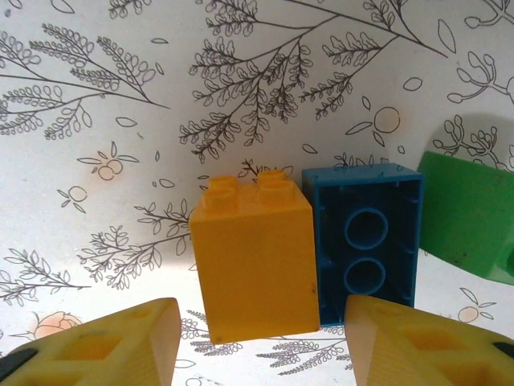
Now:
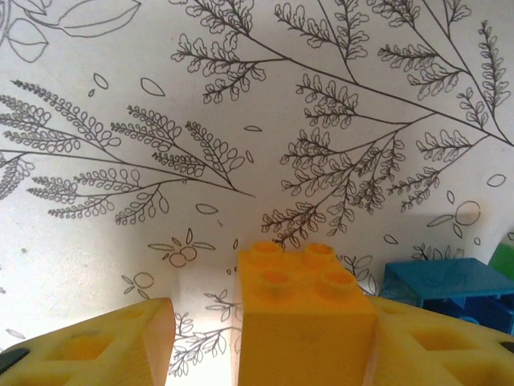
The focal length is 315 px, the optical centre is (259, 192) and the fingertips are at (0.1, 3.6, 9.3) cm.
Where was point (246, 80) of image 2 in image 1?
out of view
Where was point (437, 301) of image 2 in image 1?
[333, 190]
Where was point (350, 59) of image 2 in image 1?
out of view
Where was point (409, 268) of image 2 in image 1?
[321, 170]
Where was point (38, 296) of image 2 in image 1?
out of view
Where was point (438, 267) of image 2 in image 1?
[351, 169]
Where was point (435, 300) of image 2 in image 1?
[330, 188]
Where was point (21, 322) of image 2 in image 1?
out of view
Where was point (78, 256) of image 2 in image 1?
[17, 172]
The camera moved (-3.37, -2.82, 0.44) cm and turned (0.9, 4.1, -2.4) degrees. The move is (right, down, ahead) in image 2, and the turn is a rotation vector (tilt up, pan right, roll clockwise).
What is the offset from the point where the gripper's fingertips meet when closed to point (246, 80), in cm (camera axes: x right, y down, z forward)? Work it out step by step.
In image 1: out of view, so can't triangulate
Depth by eye ≈ 8.6 cm
Right of the camera = (x − centre x) × depth / focal length = (246 − 259) × 8.6 / 315 = -0.4 cm
Down from the camera = (y − centre y) × depth / focal length = (80 − 192) × 8.6 / 315 = -3.1 cm
From the fingertips = (right, down, depth) − fingertips = (-0.4, -3.1, 8.6) − (0.1, 3.6, 9.3) = (-0.5, -6.7, -0.7) cm
Between the fingers? no
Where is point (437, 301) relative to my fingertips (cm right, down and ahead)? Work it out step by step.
In image 1: (333, 190)
Lens distortion: small
With the camera's turn undone = (333, 190) rotated by (-0.9, -4.1, 2.4) degrees = (309, 198)
Disparity in x = 309 − 437 = -128 px
Pixels from centre = 309 − 259 = 50 px
Depth = (focal length × move right − pixels from centre × move ahead) / disparity = (315 × (-3.37) − 50 × 0.44) / (-128) = (-1061.55 − 22) / (-128) = -1083.55 / (-128) = 8.5 cm
Right of the camera = (x − centre x) × depth / focal length = (437 − 259) × 8.5 / 315 = 4.8 cm
Down from the camera = (y − centre y) × depth / focal length = (301 − 192) × 8.5 / 315 = 2.9 cm
From the fingertips = (right, down, depth) − fingertips = (4.8, 2.9, 8.5) − (0.1, 3.6, 9.3) = (4.7, -0.7, -0.8) cm
Between the fingers? maybe
